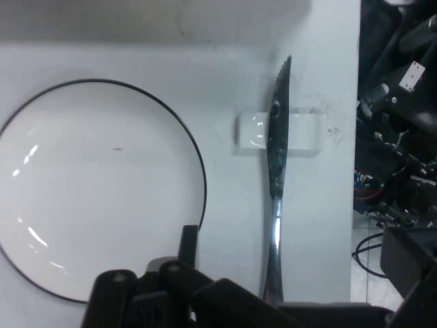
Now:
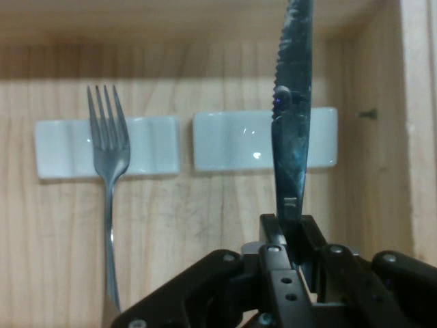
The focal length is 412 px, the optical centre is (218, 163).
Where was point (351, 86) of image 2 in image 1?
out of view
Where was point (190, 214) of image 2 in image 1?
out of view
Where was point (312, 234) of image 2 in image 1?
on the gripper
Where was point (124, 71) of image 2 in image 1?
out of view
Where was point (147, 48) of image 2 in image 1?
out of view
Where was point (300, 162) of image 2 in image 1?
moved
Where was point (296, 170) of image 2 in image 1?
moved
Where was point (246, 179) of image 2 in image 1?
out of view
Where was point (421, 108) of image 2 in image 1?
out of view
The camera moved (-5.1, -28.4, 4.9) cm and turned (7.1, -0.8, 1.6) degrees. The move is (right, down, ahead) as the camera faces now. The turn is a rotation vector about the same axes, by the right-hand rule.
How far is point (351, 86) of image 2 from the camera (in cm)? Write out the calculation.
In image 1: out of view, so can't triangulate
Depth by eye ≈ 32.2 cm
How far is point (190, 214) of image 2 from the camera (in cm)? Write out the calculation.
In image 1: out of view, so can't triangulate
Depth by eye ≈ 32.0 cm
